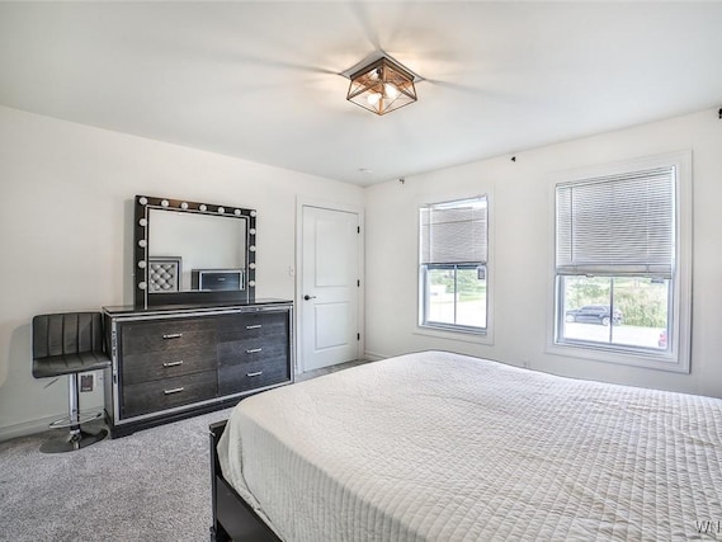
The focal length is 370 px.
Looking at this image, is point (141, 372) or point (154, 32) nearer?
point (154, 32)

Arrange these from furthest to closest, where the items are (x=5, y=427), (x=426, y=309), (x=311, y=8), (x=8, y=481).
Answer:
(x=426, y=309), (x=5, y=427), (x=8, y=481), (x=311, y=8)

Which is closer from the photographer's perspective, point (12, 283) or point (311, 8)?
point (311, 8)

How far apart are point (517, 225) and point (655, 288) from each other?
4.07 feet

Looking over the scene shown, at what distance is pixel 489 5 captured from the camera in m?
1.66

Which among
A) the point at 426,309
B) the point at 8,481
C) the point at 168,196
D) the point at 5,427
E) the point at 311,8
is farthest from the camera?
the point at 426,309

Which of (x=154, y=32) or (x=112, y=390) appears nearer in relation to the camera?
(x=154, y=32)

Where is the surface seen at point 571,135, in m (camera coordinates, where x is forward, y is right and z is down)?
(3.18, 1.83, -1.18)

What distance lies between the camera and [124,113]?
2.80 meters

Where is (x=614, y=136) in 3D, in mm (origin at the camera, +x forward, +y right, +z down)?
(3085, 2143, -1136)

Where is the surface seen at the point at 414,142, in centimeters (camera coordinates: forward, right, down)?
(341, 50, -119)

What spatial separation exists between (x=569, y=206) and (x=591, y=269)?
61 centimetres

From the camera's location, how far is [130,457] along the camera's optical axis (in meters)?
2.49

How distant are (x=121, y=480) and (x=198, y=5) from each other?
262cm

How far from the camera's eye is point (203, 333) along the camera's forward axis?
3215 millimetres

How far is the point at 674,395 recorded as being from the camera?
1.76 m

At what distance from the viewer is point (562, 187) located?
3380 mm

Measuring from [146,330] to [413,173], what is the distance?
10.7 ft

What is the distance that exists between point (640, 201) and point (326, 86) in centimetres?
264

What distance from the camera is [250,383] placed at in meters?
3.50

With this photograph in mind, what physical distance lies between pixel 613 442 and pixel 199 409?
3.02 meters

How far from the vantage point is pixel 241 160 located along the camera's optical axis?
13.1 feet

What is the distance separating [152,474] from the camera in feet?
7.53
